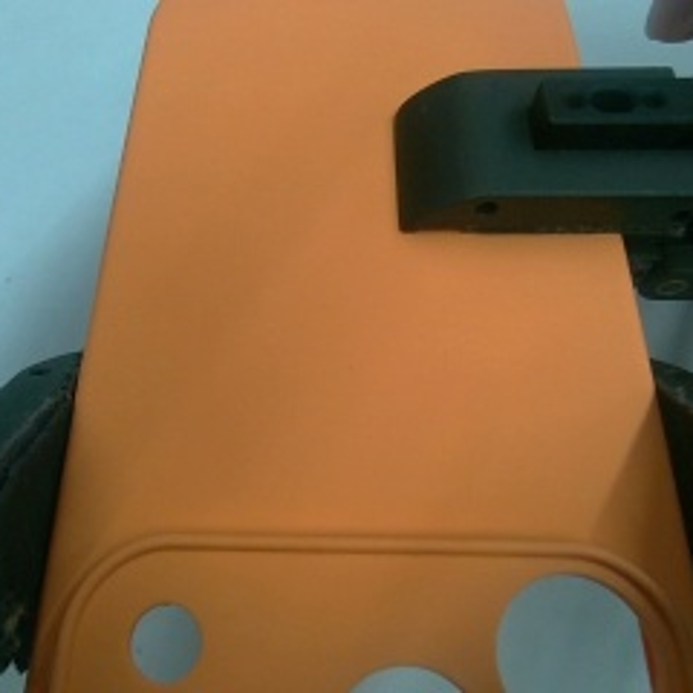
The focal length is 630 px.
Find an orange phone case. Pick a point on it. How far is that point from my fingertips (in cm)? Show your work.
Where the fingertips would meet: pixel (345, 388), depth ≈ 11.4 cm
Orange phone case: pixel (371, 446), depth ≈ 6.9 cm
Forward = object depth − fingertip depth = 6.9 − 11.4 = -4.5 cm
Right of the fingertips ≈ -0.1 cm
Down from the fingertips ≈ 0.4 cm
Total distance = √(forward² + right² + down²) = √((-4.5)² + (-0.1)² + 0.4²) = 4.5 cm
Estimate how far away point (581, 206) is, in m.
0.075
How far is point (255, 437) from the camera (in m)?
0.070
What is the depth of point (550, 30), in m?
0.097
